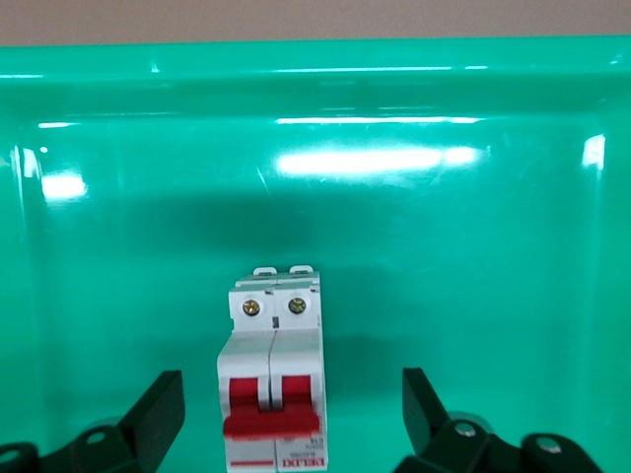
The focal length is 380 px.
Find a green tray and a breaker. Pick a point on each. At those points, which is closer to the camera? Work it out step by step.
Green tray: pixel (448, 176), depth: about 18.3 cm
Breaker: pixel (270, 362), depth: about 13.4 cm
Comparison: 13.4 < 18.3
Closer to the camera: breaker
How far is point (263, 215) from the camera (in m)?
0.19
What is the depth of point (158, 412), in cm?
12.7
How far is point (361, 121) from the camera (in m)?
0.18
